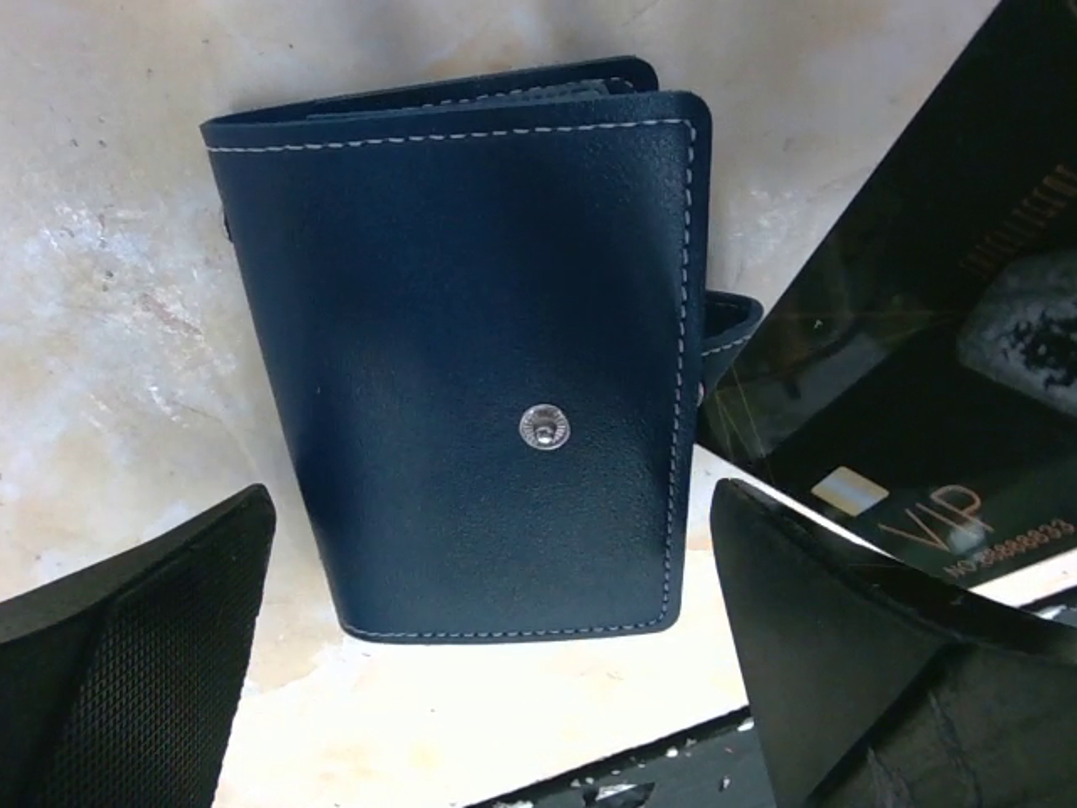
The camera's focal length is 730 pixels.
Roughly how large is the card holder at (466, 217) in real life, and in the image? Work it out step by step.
Real span ~ 10.7 cm
Opposite edges: (445, 82), (589, 634)
Apparent span = sqrt((589 - 445)**2 + (634 - 82)**2) = 570 px
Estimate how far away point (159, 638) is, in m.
0.097
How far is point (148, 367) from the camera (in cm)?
14.2
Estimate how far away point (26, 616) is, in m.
0.082
